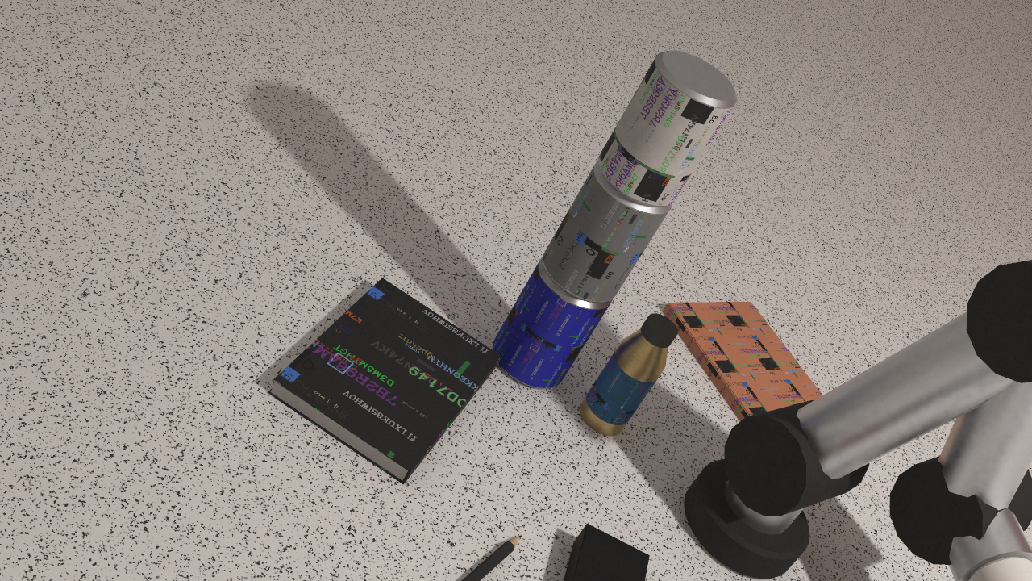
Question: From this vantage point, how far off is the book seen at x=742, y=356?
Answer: 136.4 cm

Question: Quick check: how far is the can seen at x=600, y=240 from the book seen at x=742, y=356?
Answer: 33.4 cm

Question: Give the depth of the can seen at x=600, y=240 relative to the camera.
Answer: 109.5 cm

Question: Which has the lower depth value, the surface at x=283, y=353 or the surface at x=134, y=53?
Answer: the surface at x=283, y=353

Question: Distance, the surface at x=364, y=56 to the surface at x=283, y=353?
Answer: 54.6 cm

